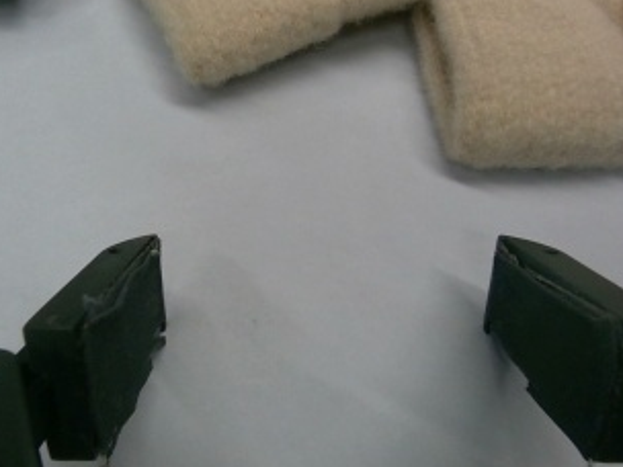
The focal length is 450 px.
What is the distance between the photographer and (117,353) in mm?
69

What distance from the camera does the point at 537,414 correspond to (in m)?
0.099

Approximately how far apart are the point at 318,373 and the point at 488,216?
0.209 ft

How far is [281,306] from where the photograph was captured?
0.356 feet

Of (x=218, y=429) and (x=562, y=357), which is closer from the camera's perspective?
(x=562, y=357)

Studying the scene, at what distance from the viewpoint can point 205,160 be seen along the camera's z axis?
0.422ft

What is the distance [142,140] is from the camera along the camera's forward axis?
0.132 m

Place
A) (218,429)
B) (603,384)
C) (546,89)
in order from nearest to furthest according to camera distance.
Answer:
1. (603,384)
2. (218,429)
3. (546,89)

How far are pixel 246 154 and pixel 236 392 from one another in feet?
0.219

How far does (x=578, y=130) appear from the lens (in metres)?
0.118

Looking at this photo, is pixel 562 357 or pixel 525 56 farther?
pixel 525 56

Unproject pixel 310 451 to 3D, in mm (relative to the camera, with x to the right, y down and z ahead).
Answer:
(0, 46, 94)

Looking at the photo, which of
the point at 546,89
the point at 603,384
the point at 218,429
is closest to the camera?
the point at 603,384

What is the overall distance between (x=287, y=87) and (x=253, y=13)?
2.4 cm

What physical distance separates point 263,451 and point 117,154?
0.091 metres

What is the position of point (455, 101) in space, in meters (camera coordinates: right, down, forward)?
(0.039, -0.036, 0.124)

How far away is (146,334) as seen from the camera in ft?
0.264

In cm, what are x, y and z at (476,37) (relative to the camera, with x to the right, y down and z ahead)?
(4.6, -5.5, 12.8)

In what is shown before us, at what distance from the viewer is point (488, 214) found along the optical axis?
125 mm

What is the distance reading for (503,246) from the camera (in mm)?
89

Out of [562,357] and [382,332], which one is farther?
[382,332]

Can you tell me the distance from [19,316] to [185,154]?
61mm
